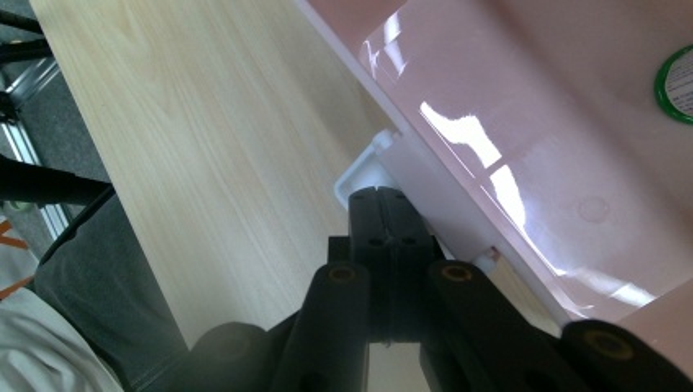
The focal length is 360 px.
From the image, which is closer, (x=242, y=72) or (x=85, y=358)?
(x=242, y=72)

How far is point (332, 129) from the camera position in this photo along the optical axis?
0.723 feet

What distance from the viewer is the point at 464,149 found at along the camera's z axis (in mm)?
199

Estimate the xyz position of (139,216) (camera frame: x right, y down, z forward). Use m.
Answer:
(-0.151, 0.016, 0.259)

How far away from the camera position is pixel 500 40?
19.3cm

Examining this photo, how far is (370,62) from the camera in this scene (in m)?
0.21

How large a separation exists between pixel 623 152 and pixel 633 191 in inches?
0.80

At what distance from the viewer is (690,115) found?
0.17 metres

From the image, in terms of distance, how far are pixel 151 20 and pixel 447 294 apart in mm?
292

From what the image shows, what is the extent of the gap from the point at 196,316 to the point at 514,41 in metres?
0.26

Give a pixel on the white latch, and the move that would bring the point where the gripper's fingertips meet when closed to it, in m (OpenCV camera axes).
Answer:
(362, 177), offset (-0.002, -0.014, 0.037)

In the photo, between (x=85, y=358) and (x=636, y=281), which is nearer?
(x=636, y=281)

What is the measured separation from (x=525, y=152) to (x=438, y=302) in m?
0.15

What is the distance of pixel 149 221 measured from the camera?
0.843 feet

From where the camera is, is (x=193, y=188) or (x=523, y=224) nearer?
(x=523, y=224)

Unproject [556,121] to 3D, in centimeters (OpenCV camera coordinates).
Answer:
(11.1, -3.9, 18.6)

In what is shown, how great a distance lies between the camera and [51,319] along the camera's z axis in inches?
13.58

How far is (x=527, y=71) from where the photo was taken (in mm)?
190
